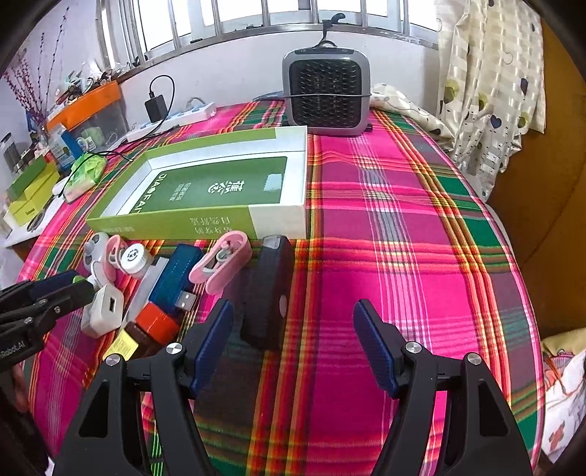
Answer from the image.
What distance separates the blue USB stick at x=174, y=282 from the camera? 140 mm
What distance separates the red-capped brown bottle at x=147, y=331 from the camera? 102 mm
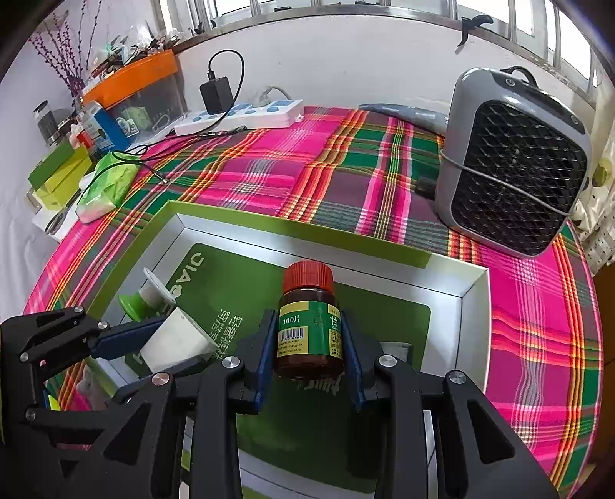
What distance separates pixel x=116, y=248 from the camera? 202 mm
What distance separates pixel x=434, y=151 from the camera? 243 mm
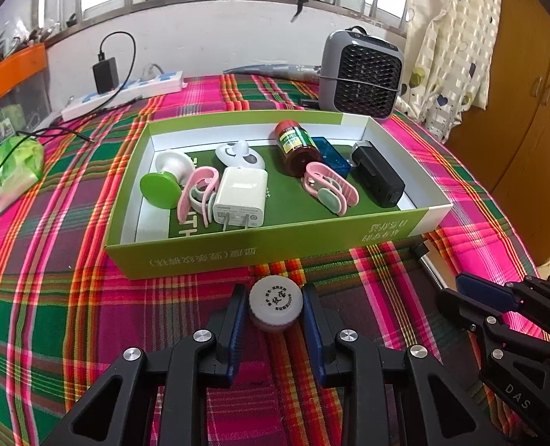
What distance separates the grey fan heater at x=361, y=75 from the camera? 242 mm
What distance separates the white charger at x=241, y=196 from the camera? 146 mm
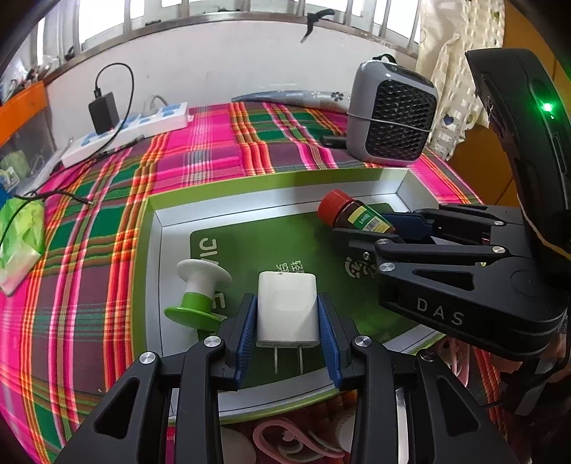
What distance separates pixel x=279, y=374 from the camera? 106 mm
What distance separates the white plug adapter at x=287, y=307 from the camera? 109 mm
